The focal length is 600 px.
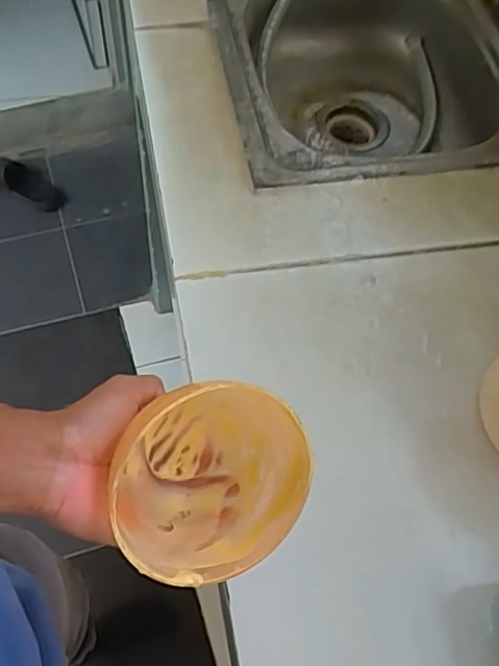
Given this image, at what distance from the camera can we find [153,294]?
60.68 inches

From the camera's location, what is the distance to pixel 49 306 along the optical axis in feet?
5.023

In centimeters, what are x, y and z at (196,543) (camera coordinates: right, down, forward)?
(-3.4, 13.6, 37.7)

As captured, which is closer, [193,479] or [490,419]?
[193,479]

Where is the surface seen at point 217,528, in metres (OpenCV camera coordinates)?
(-0.022, 0.130, 0.388)

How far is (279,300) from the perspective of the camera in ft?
1.970

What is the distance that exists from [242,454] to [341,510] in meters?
0.152

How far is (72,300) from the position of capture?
1.540m

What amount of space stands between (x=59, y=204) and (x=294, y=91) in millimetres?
952

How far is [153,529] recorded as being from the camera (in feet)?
1.219

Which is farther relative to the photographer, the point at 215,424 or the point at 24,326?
the point at 24,326

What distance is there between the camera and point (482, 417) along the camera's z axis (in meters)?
0.556

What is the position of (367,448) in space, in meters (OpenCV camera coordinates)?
(0.106, 0.105, 0.539)

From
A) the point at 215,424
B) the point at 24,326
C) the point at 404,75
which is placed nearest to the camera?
the point at 215,424

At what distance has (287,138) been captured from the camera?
0.722 metres

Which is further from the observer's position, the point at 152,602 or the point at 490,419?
the point at 152,602

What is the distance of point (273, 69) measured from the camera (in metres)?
0.917

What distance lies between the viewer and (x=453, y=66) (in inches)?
36.99

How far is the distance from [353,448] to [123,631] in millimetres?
837

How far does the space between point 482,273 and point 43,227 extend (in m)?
1.300

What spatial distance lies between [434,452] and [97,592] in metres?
0.890

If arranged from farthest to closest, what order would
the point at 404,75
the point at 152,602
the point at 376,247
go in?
the point at 152,602
the point at 404,75
the point at 376,247

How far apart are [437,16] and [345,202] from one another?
41.5 centimetres
